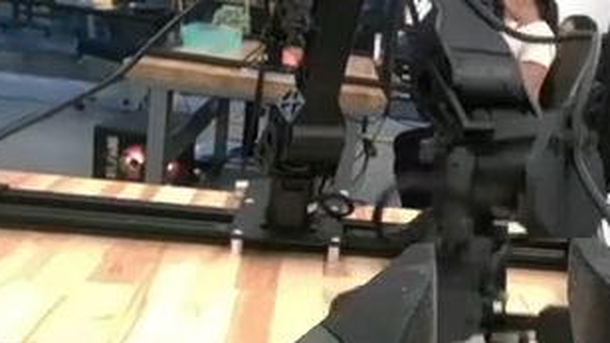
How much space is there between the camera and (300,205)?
0.757 metres

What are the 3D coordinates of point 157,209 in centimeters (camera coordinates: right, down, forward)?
(-16.6, 4.3, 80.3)

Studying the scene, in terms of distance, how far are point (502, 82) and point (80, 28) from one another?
156.44 inches

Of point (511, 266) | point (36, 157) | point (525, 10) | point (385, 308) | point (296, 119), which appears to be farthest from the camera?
point (36, 157)

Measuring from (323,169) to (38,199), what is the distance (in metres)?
0.322

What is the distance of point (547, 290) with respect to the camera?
70.9 cm

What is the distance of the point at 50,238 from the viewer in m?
0.742

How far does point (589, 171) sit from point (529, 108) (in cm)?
7.8

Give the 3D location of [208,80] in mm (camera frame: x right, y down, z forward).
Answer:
(-273, -273, 2010)

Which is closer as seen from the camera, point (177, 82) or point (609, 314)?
point (609, 314)

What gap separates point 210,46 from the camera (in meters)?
2.323

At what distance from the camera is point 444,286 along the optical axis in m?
0.391

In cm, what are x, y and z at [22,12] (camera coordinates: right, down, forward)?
(-158.1, -91.7, 406.6)

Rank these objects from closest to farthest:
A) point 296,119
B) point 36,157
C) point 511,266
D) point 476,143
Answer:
point 476,143, point 296,119, point 511,266, point 36,157

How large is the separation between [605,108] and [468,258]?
0.417 m

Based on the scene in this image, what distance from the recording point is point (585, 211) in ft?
1.241

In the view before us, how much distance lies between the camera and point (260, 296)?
0.649 m

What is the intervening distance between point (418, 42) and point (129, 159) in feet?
7.238

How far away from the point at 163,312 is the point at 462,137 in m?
0.332

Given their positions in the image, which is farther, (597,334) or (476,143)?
(476,143)

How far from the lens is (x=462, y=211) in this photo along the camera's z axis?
420 mm

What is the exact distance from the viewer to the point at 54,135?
3.816 meters

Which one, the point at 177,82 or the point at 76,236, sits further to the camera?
the point at 177,82
